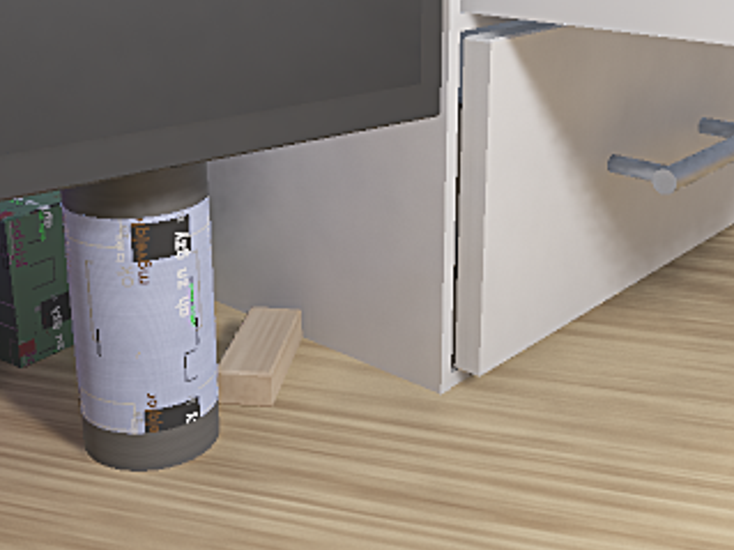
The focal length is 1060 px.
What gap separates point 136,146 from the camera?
0.893 feet

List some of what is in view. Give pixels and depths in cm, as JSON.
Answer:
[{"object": "bottle", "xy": [143, 316], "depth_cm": 35.1}, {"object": "block", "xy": [258, 357], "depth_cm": 41.9}]

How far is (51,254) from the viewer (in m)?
0.440

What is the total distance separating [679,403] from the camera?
1.363 feet

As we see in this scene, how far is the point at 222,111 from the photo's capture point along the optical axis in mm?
284

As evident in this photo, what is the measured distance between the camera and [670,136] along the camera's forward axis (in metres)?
0.496

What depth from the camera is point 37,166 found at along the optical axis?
0.845 ft

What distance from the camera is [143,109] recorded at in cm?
26.9
